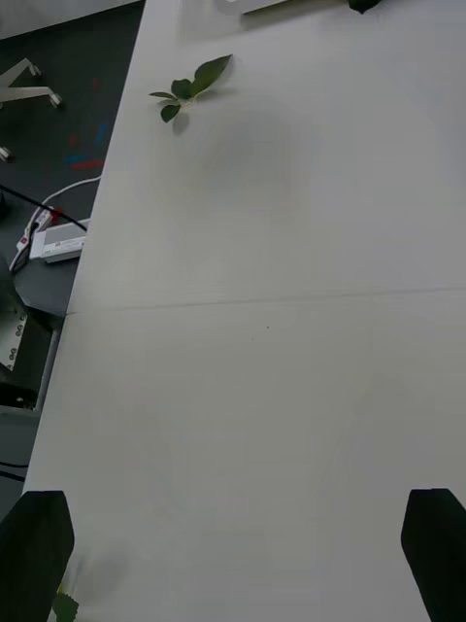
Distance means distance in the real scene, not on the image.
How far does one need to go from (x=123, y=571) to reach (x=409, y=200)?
44.0 centimetres

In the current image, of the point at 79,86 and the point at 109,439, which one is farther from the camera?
the point at 79,86

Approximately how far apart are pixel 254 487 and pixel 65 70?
2.512 m

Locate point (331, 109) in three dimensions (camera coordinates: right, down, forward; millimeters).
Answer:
(128, -251, 469)

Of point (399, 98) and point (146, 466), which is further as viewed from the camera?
point (399, 98)

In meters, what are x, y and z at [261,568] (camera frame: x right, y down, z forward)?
(0.026, 0.201, 0.297)

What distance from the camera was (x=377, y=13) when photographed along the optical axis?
1.696ft

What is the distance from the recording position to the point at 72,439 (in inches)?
15.23

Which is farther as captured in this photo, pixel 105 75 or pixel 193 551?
pixel 105 75

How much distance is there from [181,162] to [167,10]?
38.3cm

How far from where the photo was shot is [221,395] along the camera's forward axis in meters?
0.362

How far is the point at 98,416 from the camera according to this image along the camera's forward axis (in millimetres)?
389

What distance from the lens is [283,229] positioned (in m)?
0.417

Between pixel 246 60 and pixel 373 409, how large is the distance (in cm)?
51.6

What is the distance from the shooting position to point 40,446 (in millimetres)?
394

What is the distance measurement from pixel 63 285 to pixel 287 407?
1.335 meters

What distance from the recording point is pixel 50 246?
149.1 cm

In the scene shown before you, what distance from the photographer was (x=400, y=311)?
13.63 inches

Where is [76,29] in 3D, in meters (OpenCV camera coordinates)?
(-0.906, -1.686, 2.250)

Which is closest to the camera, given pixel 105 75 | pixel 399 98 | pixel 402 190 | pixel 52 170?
pixel 402 190

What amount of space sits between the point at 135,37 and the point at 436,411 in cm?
244.5

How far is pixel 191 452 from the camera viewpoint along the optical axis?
0.348 metres

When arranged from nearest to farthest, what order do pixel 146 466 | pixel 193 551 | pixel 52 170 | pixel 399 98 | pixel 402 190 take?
pixel 193 551
pixel 146 466
pixel 402 190
pixel 399 98
pixel 52 170
